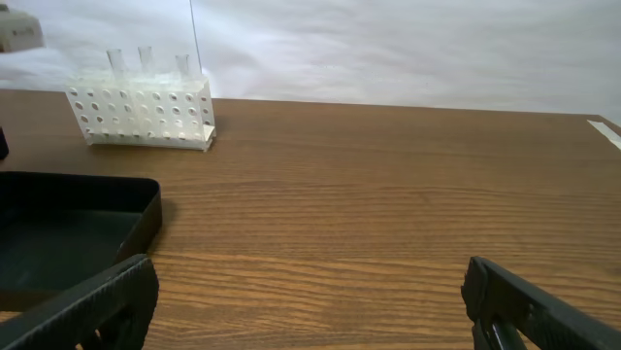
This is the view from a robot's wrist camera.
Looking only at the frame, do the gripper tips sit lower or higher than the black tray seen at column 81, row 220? Lower.
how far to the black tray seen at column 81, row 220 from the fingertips 33.0 cm.
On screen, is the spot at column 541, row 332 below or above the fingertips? Below.
